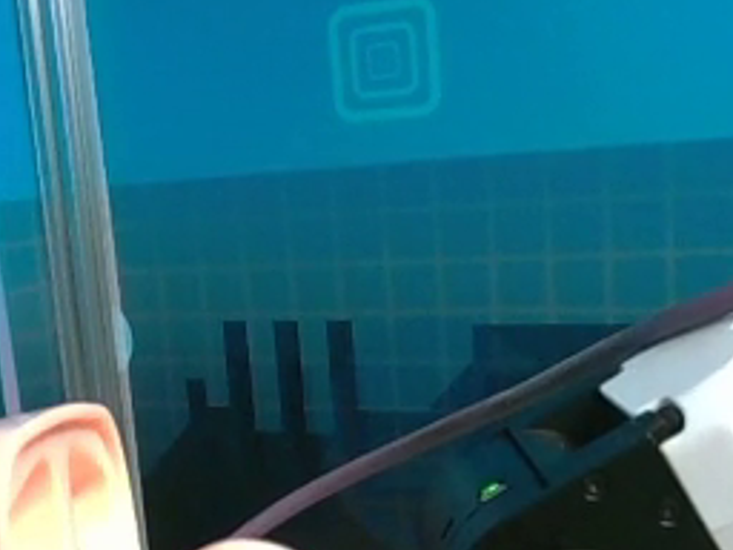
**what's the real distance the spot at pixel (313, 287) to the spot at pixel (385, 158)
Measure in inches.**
4.2

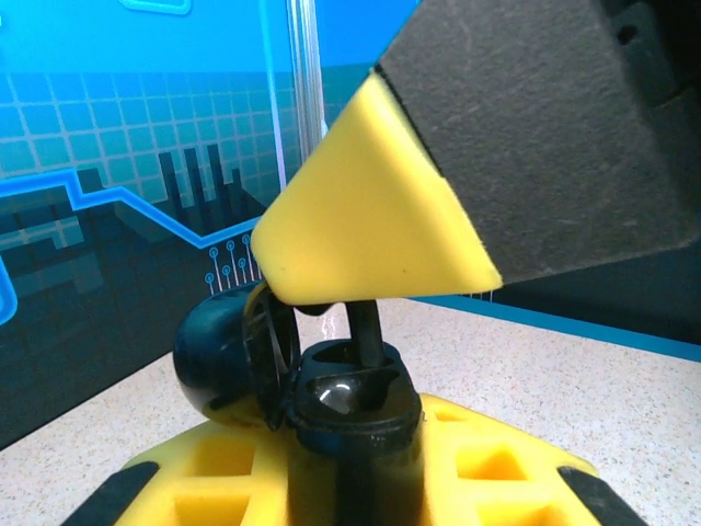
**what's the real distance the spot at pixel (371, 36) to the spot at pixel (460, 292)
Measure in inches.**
30.1

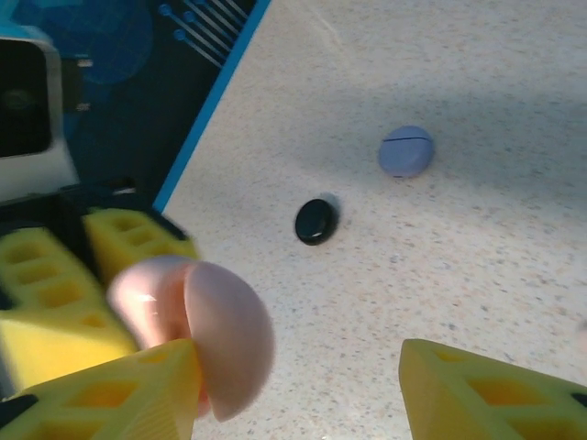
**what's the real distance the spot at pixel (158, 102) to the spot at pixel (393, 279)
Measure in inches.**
21.8

